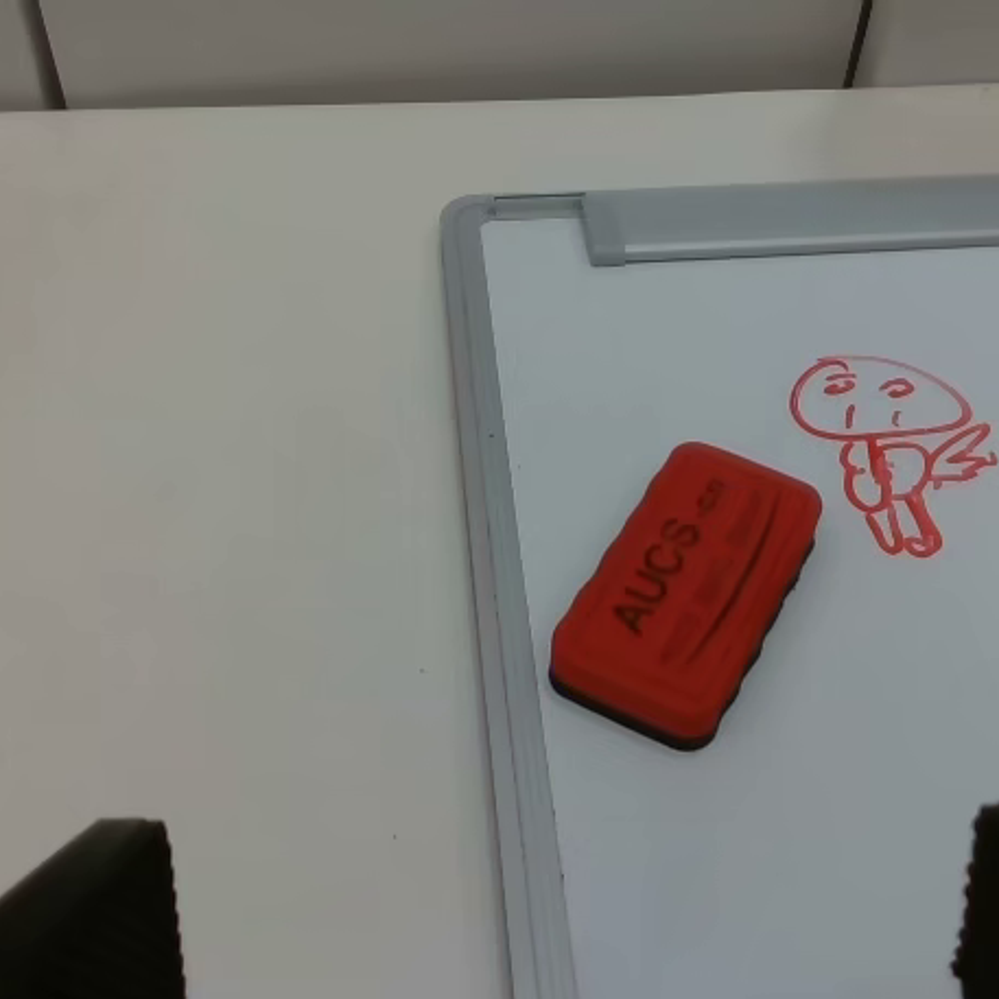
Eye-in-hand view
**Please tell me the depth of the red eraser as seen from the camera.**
About 43.0 cm from the camera.

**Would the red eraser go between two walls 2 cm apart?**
no

